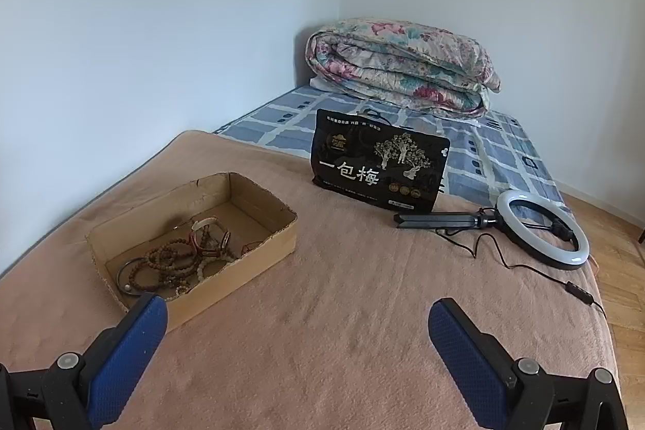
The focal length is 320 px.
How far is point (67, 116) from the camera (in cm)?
42.6
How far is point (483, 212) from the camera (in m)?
0.538
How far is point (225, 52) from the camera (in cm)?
77.4
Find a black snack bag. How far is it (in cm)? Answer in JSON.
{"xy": [377, 167], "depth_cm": 52.9}
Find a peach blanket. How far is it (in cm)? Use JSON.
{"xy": [318, 385], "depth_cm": 29.2}
